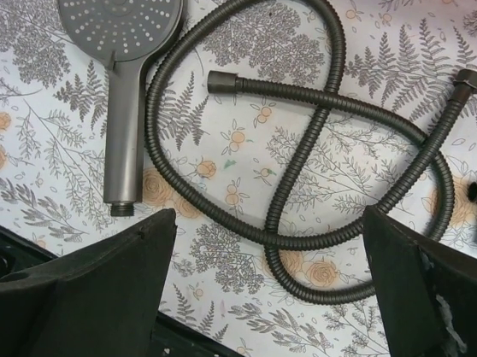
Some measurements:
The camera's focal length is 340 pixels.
how much left or right till im lined up with the handle at pixel 122,191
left 126 mm

How far must I translate sideways so my jaws align with the hose at pixel 219,82?
left 47 mm

remaining TCP advance to the handle at pixel 122,191?
90 mm

How much more forward travel do the fingers need to be level with the hose at pixel 219,82?
178 mm

